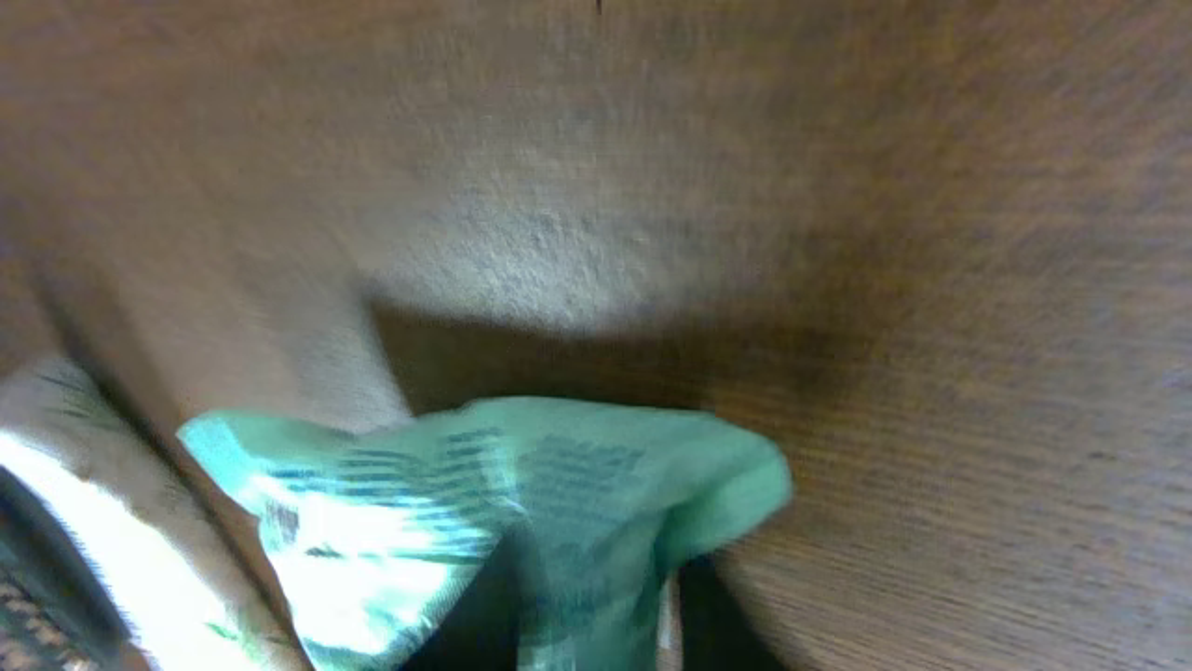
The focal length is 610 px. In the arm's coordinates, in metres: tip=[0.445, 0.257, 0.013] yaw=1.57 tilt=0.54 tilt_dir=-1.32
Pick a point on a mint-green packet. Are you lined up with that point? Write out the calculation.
Mint-green packet: at (626, 487)
Going straight down, the gripper lands at: (645, 476)
Offset right in the picture ≈ 0.007 m, after correcting for the viewing angle (in raw pixels, the point is left of the landing spot)
Offset up in the picture ≈ 0.021 m
Picture right, in the arm's axes = (cos(yaw), sin(yaw)) = (cos(1.57), sin(1.57)) = (0.001, 1.000)
Picture up, in the arm's axes = (-sin(yaw), cos(yaw)) = (-1.000, 0.001)
Move = offset right * picture right + offset up * picture up = 0.007 * (0.001, 1.000) + 0.021 * (-1.000, 0.001) = (-0.021, 0.007) m
Goal = tip + move = (0.445, 0.257) + (-0.021, 0.007) = (0.424, 0.264) m
Distance to move = sqrt((-0.021)^2 + 0.007^2) = 0.022 m
Lined up (within 0.02 m)? 0.022 >= 0.02, so no
